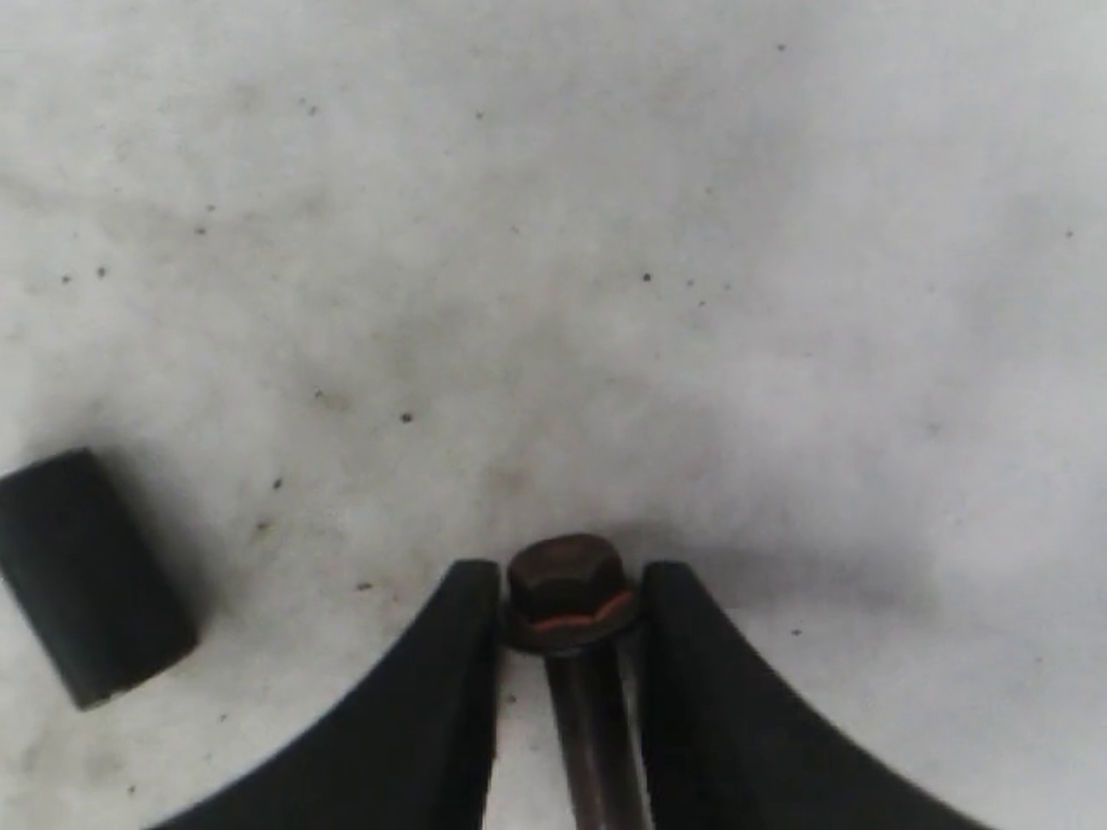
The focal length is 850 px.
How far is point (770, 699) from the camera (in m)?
0.080
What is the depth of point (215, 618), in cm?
13.4
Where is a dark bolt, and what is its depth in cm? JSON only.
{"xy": [571, 597], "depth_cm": 10.9}
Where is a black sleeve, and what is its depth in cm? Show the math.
Position in the image: (92, 576)
Endpoints: (24, 468), (146, 679)
Size in the image = √((146 − 24)² + (679 − 468)²) = 244 px
Actual size ≈ 3.4 cm
Depth = focal length × actual size / size in the image = 850 × 3.4 / 244 = 11.8 cm
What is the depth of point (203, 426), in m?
0.131
